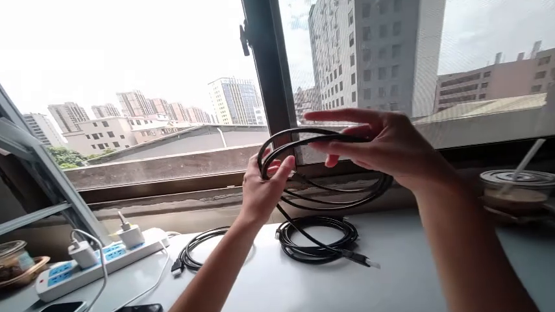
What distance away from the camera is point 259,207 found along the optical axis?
0.221 metres

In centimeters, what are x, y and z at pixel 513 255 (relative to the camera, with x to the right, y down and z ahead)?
(44.1, 24.6, 36.4)

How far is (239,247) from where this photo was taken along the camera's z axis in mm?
204

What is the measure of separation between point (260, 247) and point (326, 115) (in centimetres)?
37.7

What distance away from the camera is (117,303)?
0.296m

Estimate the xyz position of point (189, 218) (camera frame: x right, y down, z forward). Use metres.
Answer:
(-0.244, 0.231, 0.529)

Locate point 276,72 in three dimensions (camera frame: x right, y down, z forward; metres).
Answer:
(-0.003, -0.233, 0.479)

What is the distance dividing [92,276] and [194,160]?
1.264ft

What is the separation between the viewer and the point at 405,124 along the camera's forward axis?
179 mm

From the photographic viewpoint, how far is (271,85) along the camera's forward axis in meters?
0.480

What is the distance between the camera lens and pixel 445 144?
51.18 inches

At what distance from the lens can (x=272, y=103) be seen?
0.483 m

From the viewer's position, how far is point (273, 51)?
475 mm

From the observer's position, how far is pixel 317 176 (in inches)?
21.78
